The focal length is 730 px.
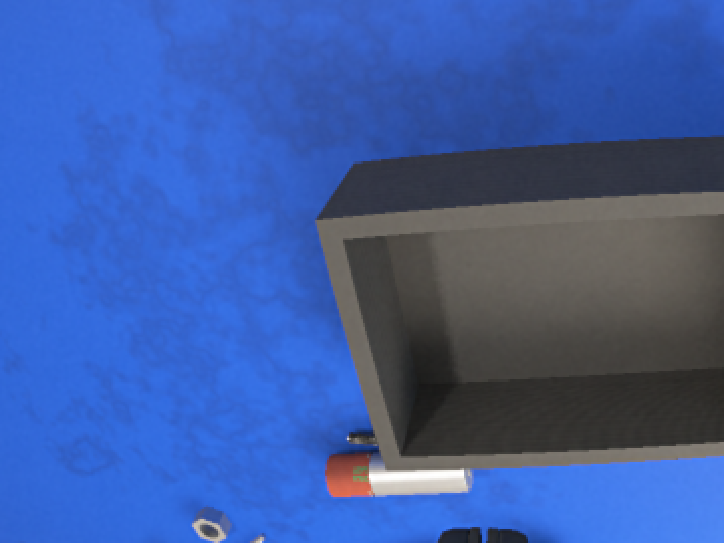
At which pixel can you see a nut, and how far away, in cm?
(212, 523), 40.3 cm

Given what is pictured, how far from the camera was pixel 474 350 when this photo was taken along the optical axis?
0.307m

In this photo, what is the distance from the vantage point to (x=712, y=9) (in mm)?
216

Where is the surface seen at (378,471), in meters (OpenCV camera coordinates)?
(0.006, 0.094, 0.338)

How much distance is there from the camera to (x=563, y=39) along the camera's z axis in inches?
9.30

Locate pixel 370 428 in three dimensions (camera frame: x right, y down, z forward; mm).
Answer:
(3, 76, 348)

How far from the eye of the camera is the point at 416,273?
29.4 cm

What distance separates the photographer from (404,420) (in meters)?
0.294

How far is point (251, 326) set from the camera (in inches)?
13.10

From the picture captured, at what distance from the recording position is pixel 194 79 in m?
0.278

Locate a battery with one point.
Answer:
[374, 477]

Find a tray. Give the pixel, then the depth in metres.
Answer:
(571,299), 0.283 metres

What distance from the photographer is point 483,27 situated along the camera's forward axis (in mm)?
242
